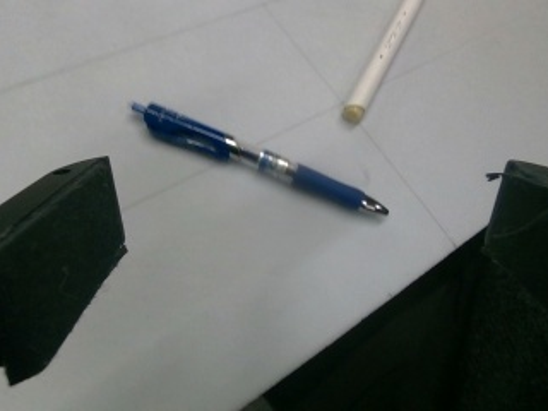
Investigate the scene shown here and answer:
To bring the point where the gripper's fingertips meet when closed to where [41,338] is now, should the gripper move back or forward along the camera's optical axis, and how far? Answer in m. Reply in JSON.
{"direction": "back", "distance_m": 0.043}

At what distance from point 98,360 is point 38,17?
7.85 inches

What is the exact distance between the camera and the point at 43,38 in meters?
0.22

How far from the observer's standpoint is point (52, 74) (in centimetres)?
20.7

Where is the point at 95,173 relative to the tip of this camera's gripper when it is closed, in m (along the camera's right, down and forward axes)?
(-0.044, -0.002, -0.029)

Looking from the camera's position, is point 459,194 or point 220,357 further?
point 459,194

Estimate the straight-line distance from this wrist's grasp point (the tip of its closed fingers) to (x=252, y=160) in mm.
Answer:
94

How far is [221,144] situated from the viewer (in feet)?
0.65

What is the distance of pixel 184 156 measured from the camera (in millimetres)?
199

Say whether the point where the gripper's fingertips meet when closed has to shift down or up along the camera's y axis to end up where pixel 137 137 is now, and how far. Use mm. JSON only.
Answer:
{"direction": "up", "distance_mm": 32}

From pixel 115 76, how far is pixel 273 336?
6.58 inches

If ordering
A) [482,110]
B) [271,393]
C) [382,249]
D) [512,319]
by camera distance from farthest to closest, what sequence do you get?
[482,110]
[512,319]
[382,249]
[271,393]

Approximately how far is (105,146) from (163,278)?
7.8cm

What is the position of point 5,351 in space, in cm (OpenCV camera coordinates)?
(-4.3, 2.3, 6.0)

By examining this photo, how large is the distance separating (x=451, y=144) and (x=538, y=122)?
0.243 ft

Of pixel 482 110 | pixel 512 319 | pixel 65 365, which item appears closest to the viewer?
pixel 65 365

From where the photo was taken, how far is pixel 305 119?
0.22m

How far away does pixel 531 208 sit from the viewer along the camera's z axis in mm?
74

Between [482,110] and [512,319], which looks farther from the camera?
[482,110]

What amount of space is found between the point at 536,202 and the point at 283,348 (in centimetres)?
12.5

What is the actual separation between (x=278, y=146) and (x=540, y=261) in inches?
6.04

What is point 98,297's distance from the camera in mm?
166

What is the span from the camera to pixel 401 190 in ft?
0.69

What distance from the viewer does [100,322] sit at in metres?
0.16

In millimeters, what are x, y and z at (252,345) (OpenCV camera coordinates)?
(-10, 63, 167)

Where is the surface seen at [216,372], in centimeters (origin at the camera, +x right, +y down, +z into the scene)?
(-2.5, 7.2, 16.1)

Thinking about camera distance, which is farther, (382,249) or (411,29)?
(411,29)
